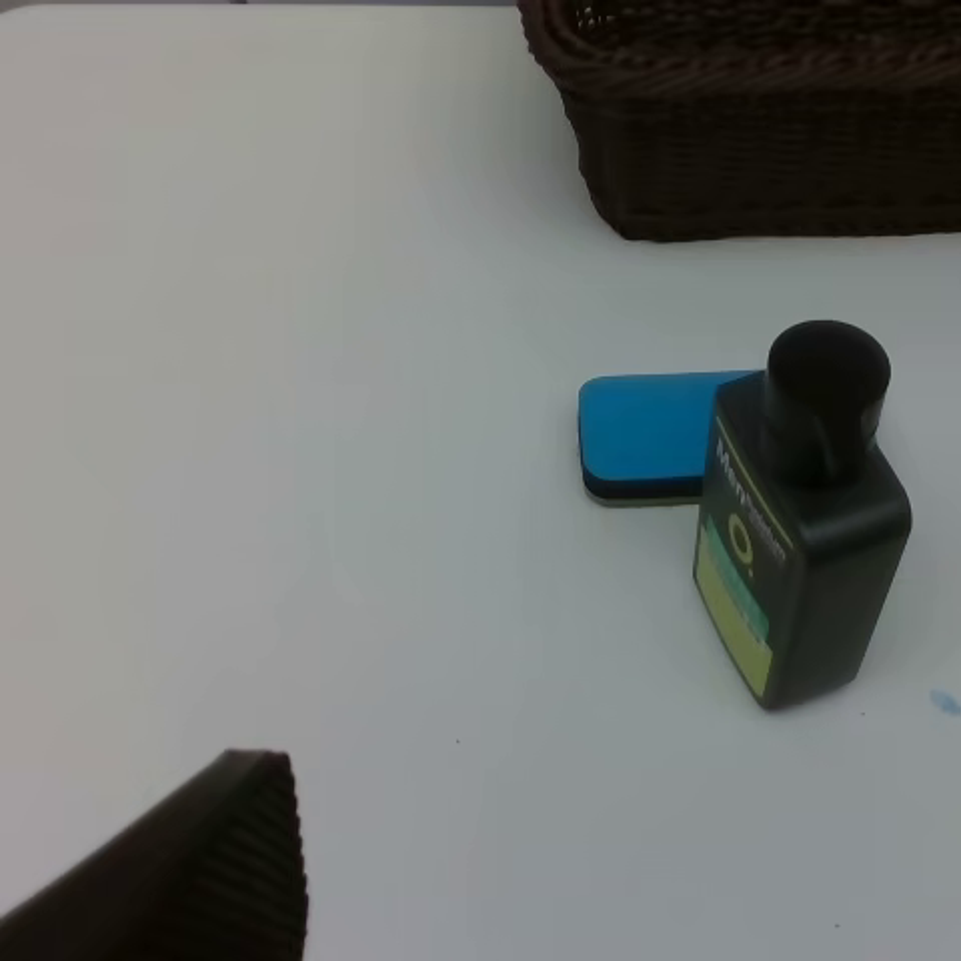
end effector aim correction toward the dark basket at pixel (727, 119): Right: 1.1 inches / up: 1.0 inches.
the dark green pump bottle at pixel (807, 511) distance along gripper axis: 7.6 inches.
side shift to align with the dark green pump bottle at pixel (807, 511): Right: 1.6 inches.
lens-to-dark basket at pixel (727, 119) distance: 18.0 inches.
